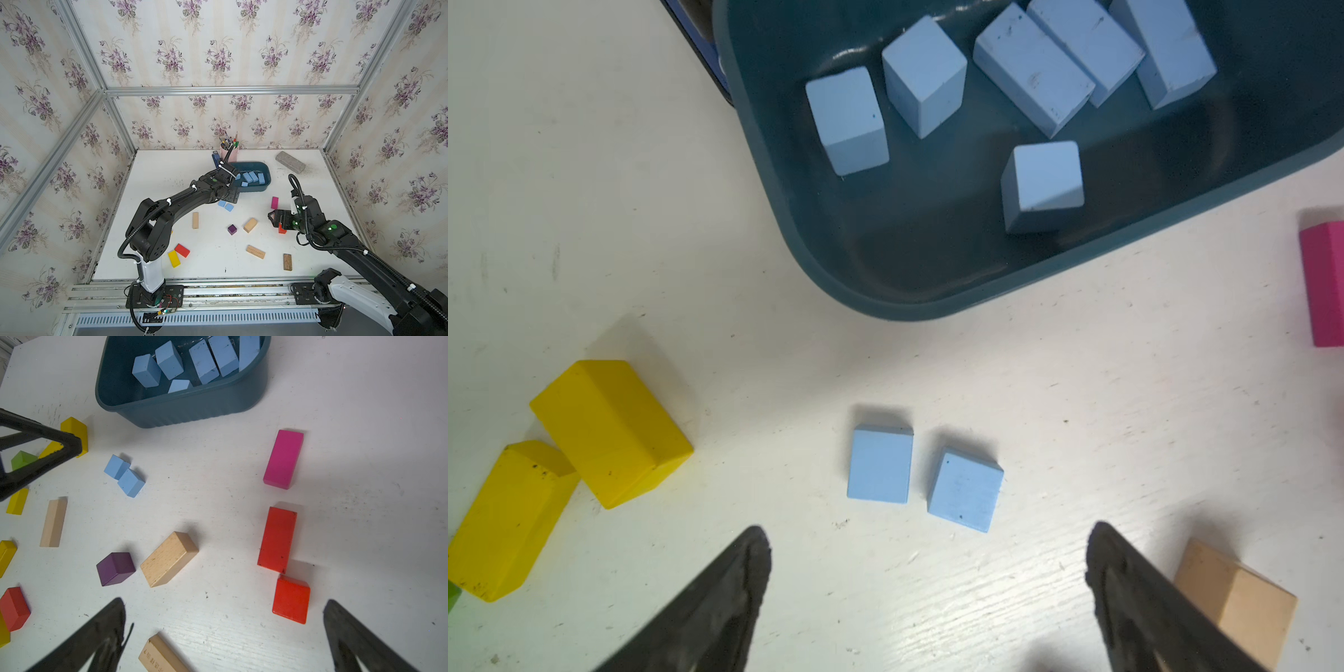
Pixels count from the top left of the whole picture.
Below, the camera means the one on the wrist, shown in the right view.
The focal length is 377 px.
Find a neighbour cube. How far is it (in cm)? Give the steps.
Position in the image: (965, 489)
Opposite edges: (934, 480), (997, 499)
Apparent span = √((997 − 934)² + (499 − 480)²) = 66 px
Physical span ≈ 3.1 cm
Distance from the camera = focal length × physical span ÷ apparent span = 377 × 3.1 ÷ 66 = 17.7 cm
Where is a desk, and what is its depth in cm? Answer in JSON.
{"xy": [1068, 379], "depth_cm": 19.7}
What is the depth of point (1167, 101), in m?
0.205
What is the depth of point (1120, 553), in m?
0.083
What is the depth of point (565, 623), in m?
0.184
